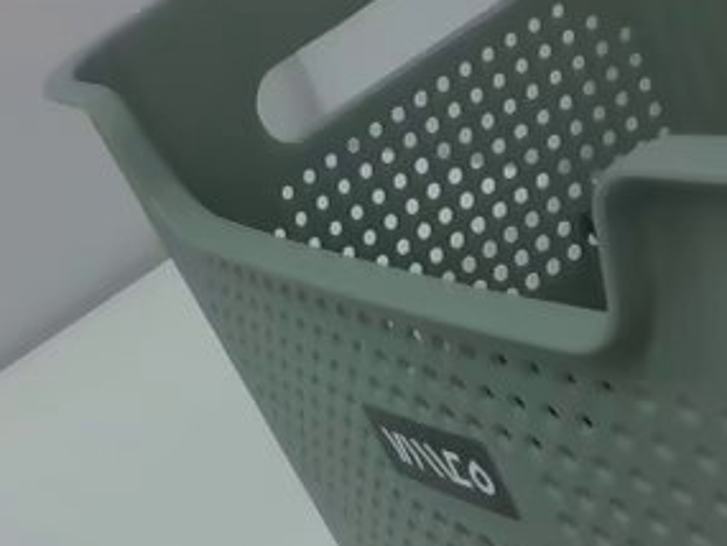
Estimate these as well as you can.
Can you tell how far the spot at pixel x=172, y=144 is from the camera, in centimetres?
The depth of the spot at pixel x=172, y=144 is 49.7 centimetres.
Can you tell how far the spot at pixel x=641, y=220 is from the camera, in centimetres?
The depth of the spot at pixel x=641, y=220 is 23.0 centimetres.
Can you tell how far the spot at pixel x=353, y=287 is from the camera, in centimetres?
The depth of the spot at pixel x=353, y=287 is 32.5 centimetres.
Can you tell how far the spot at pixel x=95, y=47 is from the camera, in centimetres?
The depth of the spot at pixel x=95, y=47 is 47.8 centimetres.
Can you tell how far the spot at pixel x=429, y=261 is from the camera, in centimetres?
The depth of the spot at pixel x=429, y=261 is 55.3 centimetres.
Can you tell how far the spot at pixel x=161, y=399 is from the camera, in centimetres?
The depth of the spot at pixel x=161, y=399 is 72.2 centimetres.
